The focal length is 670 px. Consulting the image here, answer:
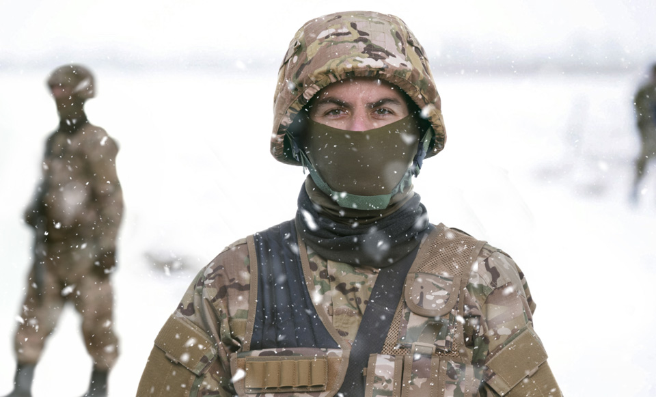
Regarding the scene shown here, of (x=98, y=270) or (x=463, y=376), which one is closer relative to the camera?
(x=463, y=376)

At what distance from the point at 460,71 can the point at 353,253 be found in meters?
10.9

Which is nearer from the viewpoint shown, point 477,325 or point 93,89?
point 477,325

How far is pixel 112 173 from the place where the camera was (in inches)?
196

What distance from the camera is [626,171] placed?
32.6ft

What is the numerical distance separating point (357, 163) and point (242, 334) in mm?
739

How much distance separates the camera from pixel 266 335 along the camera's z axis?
7.58 ft

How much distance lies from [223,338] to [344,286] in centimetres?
46

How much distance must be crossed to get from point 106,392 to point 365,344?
10.7 feet

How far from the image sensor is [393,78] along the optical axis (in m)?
2.54

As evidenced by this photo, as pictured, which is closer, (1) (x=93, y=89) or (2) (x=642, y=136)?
(1) (x=93, y=89)

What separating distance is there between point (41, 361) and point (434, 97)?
404 centimetres

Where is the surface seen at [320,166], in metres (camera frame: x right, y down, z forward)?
(-0.03, -0.12, 2.54)

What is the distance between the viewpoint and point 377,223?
8.01 feet

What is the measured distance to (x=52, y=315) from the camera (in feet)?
16.7

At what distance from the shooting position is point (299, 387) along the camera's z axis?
89.4 inches

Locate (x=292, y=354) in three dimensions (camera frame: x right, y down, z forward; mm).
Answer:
(-120, 533, 2281)

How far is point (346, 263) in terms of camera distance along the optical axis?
96.0 inches

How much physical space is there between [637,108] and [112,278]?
914 centimetres

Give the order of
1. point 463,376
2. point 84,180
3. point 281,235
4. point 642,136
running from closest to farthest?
point 463,376, point 281,235, point 84,180, point 642,136

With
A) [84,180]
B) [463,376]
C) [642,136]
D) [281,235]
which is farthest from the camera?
[642,136]

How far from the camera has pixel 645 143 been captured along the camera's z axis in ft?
34.5

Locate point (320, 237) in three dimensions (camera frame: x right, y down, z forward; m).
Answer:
(-0.03, 0.14, 2.45)
